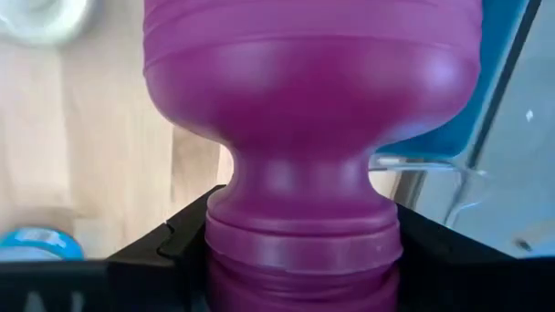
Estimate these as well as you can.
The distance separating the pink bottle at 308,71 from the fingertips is 2.5 in.
